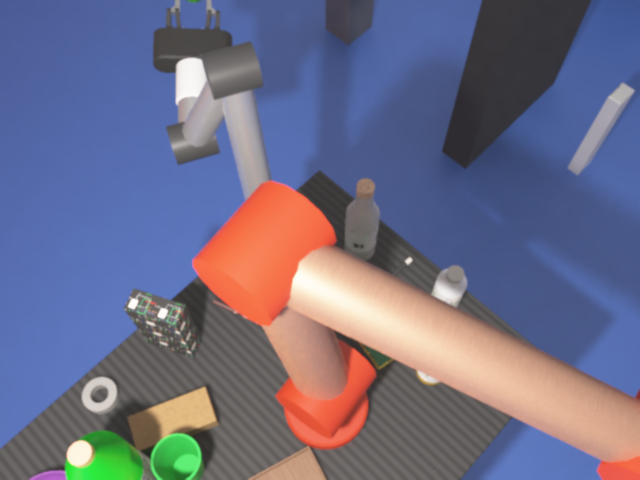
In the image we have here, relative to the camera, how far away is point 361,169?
247.7 centimetres

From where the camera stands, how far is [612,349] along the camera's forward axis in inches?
85.30

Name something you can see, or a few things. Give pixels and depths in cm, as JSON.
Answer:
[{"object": "bottle", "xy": [106, 459], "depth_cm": 90.6}, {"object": "box", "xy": [173, 419], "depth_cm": 116.4}]

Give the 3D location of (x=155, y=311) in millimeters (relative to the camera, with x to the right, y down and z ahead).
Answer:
(-264, 115, 1104)

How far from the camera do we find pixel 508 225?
2369 millimetres

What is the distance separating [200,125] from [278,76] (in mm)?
1639

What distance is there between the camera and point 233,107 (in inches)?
40.76

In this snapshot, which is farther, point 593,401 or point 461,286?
point 461,286

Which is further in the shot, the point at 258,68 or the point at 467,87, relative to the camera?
the point at 467,87

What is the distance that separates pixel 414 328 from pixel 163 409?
0.597m

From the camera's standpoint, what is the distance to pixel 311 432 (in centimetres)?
115.2

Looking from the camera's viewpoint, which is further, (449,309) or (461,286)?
(461,286)

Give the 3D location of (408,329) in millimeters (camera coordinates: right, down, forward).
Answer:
(96, 97, 743)

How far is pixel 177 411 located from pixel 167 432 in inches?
1.48

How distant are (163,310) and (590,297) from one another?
1613mm

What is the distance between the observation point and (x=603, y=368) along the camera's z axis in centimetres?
213.9

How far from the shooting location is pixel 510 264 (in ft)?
7.554

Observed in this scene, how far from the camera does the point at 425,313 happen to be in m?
0.750
